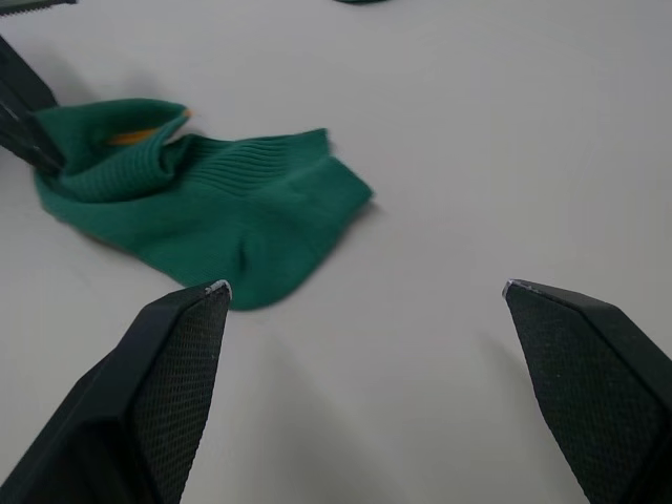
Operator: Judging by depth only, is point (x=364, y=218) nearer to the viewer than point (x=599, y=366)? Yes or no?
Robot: No
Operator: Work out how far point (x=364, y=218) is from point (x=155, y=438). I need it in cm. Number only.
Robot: 12.9
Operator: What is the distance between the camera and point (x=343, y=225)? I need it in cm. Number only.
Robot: 17.2
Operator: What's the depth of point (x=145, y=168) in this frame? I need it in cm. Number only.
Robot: 17.6
